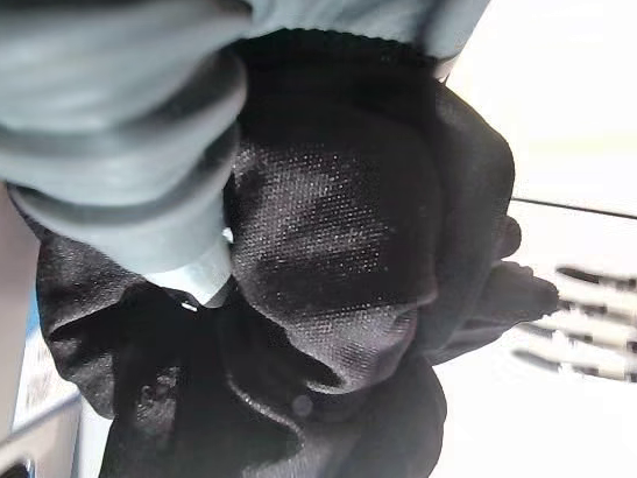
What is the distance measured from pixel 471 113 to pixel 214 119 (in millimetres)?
55

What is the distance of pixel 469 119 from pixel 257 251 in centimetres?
5.3

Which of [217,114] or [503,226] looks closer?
[217,114]

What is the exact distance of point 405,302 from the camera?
0.232 feet

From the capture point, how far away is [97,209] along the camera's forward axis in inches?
2.57

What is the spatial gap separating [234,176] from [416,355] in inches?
2.93

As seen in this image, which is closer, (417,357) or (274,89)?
(274,89)

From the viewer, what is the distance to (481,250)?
93 mm

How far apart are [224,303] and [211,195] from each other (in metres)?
0.036

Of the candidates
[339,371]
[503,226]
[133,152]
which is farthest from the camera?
[503,226]

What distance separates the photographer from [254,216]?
7.6cm

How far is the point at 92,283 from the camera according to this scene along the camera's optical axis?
0.105 meters

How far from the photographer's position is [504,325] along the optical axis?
5.75 inches

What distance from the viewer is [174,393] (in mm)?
103

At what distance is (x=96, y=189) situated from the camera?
6.1cm

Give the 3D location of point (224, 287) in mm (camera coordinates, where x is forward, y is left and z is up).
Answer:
(92, 24, -12)

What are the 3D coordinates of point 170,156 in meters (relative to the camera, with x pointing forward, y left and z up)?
(0.061, 0.025, 0.014)

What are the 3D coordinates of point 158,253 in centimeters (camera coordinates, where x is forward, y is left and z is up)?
(7.6, 3.4, -0.3)

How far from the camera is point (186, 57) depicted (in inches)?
2.13

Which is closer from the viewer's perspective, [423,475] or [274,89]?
[274,89]

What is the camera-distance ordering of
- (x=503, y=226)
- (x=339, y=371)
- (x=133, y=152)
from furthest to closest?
(x=503, y=226) > (x=339, y=371) > (x=133, y=152)

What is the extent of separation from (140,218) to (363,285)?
0.044 meters
